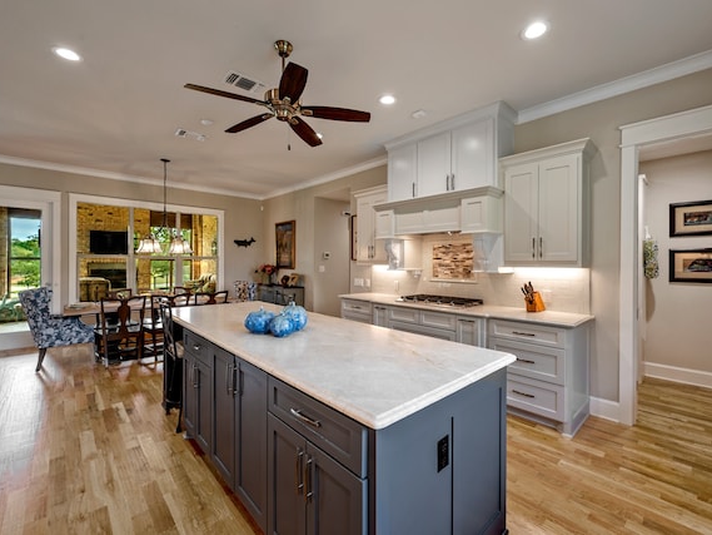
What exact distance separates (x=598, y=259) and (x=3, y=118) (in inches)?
240

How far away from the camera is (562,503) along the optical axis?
1920 mm

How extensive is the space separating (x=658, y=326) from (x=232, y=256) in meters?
7.19

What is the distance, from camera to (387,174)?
4.74 m

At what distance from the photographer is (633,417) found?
9.11ft

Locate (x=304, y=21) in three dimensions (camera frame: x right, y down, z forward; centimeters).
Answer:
(-32, -155, 220)

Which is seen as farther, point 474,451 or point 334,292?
point 334,292

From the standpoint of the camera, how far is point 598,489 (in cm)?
201

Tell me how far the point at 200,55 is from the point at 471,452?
121 inches

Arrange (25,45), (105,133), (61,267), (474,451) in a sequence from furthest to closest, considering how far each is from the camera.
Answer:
(61,267) → (105,133) → (25,45) → (474,451)

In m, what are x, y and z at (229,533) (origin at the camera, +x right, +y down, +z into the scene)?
(-0.64, 1.35, 1.80)

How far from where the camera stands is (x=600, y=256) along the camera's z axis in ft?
9.57

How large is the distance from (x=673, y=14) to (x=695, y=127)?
0.90 meters

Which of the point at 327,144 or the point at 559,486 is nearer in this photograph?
the point at 559,486

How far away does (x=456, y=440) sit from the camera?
136 centimetres

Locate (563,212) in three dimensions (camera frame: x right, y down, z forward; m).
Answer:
(1.81, -0.48, 2.90)

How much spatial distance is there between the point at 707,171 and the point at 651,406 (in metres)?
2.55

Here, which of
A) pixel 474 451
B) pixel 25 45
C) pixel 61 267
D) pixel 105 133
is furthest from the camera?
pixel 61 267

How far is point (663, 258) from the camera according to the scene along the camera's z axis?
378cm

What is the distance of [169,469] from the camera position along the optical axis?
92.8 inches

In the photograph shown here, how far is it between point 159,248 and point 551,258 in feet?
16.5

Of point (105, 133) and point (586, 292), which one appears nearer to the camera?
point (586, 292)

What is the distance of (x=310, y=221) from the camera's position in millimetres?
6410
